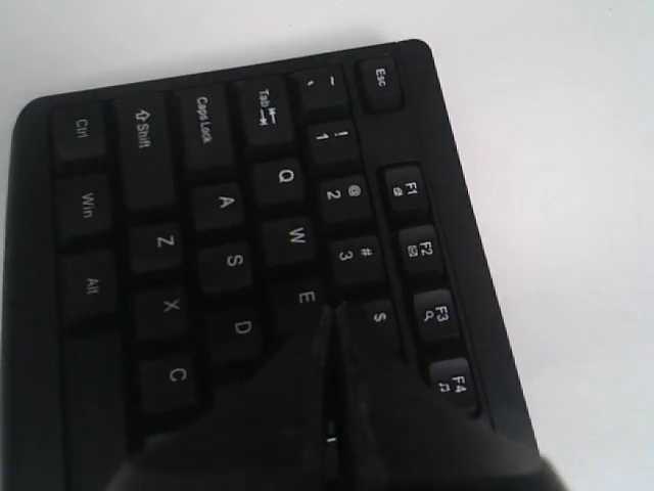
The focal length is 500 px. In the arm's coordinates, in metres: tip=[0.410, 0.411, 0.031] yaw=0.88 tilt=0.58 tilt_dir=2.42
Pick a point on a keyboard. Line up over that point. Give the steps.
Keyboard: at (191, 214)
Spot straight below the gripper: (328, 362)
Offset right in the image ≈ -0.041 m
Offset up in the image ≈ 0.042 m
Image right, in the arm's axes = (cos(yaw), sin(yaw)) = (cos(0.88), sin(0.88)) = (0.637, 0.771)
Image up, in the arm's axes = (-sin(yaw), cos(yaw)) = (-0.771, 0.637)
Move = offset right * image right + offset up * image up = -0.041 * (0.637, 0.771) + 0.042 * (-0.771, 0.637) = (-0.058, -0.005) m
Goal = tip + move = (0.410, 0.411) + (-0.058, -0.005) = (0.352, 0.406) m
Length of the move = sqrt((-0.058)^2 + (-0.005)^2) = 0.058 m
Lined up to begin with (within 0.02 m)? 0.058 >= 0.02, so no
